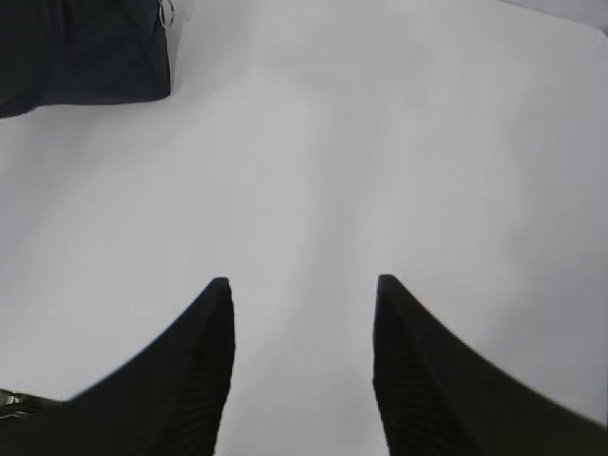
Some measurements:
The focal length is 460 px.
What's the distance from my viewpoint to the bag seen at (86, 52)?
roughly 40.5 centimeters

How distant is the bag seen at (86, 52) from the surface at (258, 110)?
roughly 19.2 centimeters

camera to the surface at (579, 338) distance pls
roughly 51.3 centimeters

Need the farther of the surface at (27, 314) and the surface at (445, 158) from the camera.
the surface at (445, 158)

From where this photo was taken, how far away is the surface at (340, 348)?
roughly 47.9 centimeters

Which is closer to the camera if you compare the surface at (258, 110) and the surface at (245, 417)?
the surface at (245, 417)

